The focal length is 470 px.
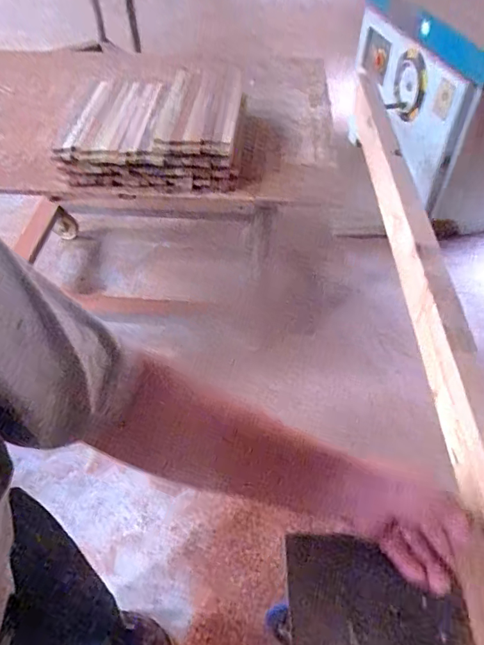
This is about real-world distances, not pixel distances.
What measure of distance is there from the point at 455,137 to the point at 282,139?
0.909 meters

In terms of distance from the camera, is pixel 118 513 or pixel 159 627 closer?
pixel 159 627

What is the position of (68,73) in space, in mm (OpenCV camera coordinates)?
(-451, -645, 1225)

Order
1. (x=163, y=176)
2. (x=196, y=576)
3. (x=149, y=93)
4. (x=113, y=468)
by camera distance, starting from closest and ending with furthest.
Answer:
1. (x=163, y=176)
2. (x=149, y=93)
3. (x=196, y=576)
4. (x=113, y=468)

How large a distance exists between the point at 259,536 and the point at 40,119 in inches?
48.08

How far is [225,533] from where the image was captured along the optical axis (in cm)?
125.3

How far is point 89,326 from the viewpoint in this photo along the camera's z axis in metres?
0.354

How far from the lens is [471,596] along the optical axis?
406 mm

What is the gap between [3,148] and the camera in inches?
44.02

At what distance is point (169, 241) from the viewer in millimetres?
1777

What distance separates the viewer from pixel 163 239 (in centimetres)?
177.6

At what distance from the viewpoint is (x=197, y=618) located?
1.148 m

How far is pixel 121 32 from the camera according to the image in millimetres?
2225

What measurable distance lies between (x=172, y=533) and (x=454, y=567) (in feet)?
3.249

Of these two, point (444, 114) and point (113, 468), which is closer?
point (113, 468)

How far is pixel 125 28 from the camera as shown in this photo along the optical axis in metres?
2.181

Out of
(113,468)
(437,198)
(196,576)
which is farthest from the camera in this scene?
(437,198)

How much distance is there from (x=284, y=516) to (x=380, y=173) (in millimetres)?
902

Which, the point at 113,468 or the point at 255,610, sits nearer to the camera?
the point at 255,610

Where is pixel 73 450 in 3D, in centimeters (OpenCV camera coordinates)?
(-48.1, 36.5, 135.0)

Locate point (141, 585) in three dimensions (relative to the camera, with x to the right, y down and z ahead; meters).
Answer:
(-0.255, 0.663, 1.192)

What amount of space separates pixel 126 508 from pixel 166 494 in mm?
113

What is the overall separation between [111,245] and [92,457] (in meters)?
0.814
